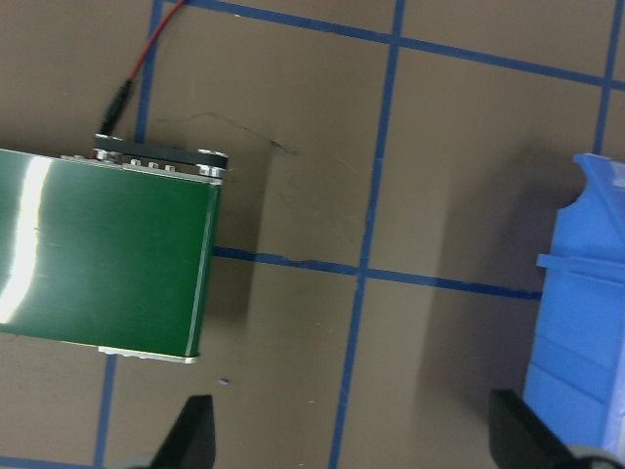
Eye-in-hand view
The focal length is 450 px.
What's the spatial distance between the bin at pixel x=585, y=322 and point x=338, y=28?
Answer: 36.3 cm.
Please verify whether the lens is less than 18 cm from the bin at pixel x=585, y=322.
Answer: No.
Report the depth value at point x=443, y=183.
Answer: 46.8 cm.
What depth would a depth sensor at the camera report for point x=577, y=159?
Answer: 43.1 cm.
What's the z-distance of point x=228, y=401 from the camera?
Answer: 46.1 cm.
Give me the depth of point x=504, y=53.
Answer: 46.5 cm.
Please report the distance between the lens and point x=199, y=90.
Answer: 44.0 cm.
